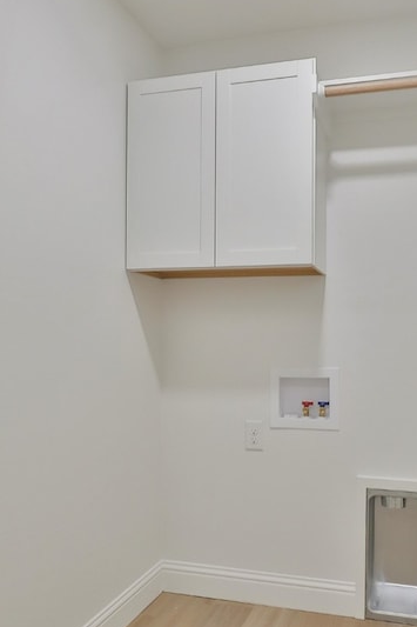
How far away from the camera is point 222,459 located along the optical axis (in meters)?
2.45

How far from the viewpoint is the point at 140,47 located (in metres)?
2.50

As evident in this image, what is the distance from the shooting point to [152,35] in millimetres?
2586

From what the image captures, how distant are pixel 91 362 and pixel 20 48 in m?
0.98

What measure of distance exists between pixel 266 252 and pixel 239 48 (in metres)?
1.00

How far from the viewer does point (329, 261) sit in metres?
2.34

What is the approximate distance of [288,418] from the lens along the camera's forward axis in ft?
7.73

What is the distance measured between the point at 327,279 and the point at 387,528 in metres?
1.10

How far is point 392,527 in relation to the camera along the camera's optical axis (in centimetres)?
224

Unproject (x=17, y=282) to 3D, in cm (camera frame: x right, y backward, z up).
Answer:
(-55, -171, 8)

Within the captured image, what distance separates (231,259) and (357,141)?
74 centimetres

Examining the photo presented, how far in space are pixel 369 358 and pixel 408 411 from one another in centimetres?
27

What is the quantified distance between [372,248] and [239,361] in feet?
2.43

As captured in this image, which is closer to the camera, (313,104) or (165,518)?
(313,104)

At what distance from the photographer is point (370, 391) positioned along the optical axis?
224 centimetres

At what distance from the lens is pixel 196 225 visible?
225 centimetres

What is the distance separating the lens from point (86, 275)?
2053mm

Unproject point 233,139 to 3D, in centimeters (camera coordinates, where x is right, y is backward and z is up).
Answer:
(10, -223, 65)

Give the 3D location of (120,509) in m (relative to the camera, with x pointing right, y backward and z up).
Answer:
(-0.35, -2.19, -0.79)
